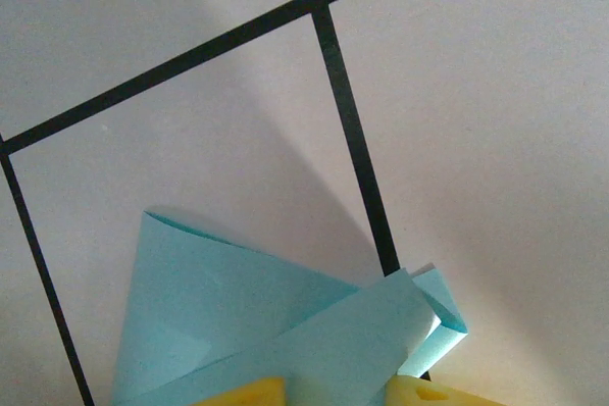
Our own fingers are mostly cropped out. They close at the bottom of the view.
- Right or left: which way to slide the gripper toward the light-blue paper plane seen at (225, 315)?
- Left for the light-blue paper plane seen at (225, 315).
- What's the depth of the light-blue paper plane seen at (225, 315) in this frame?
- It's about 101 mm away.
